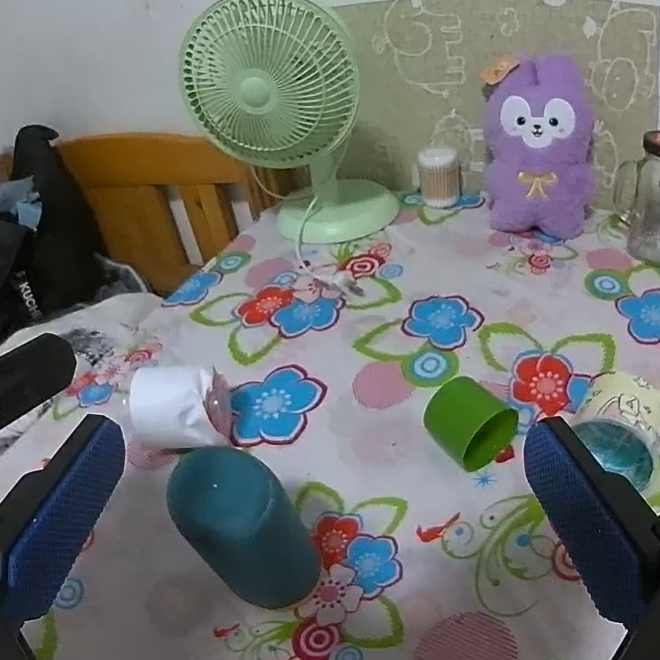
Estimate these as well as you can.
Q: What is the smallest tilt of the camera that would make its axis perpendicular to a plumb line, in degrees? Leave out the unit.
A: 38
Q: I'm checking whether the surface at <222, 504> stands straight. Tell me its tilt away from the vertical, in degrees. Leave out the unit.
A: 87
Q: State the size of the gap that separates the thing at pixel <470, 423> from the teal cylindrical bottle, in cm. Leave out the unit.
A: 11
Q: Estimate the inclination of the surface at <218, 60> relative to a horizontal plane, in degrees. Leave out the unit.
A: 83
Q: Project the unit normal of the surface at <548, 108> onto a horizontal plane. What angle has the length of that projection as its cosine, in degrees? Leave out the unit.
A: 41
